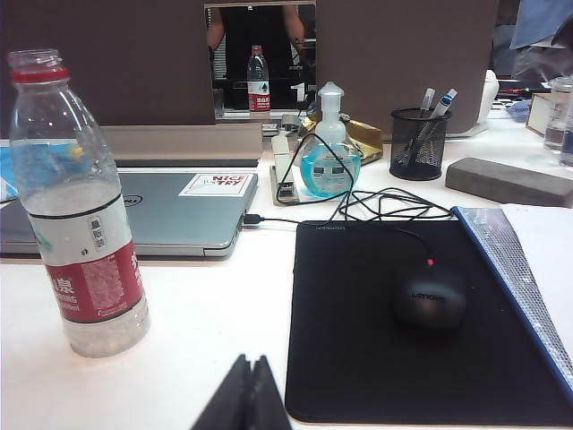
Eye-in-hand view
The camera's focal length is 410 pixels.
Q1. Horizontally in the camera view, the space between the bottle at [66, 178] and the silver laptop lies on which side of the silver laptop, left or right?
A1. Left.

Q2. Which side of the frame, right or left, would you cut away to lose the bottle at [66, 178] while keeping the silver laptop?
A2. Left.

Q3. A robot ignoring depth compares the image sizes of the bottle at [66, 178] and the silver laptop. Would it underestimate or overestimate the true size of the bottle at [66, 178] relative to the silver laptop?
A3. Overestimate.

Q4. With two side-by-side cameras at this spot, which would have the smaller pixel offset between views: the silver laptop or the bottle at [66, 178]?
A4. The silver laptop.

